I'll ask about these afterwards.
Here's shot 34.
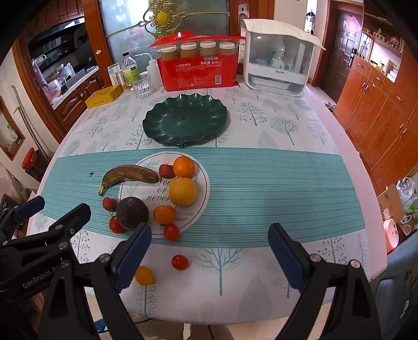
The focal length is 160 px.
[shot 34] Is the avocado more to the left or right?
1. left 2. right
1.

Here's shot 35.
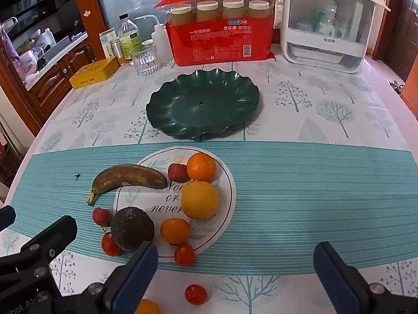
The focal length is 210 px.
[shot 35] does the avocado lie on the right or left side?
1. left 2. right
1.

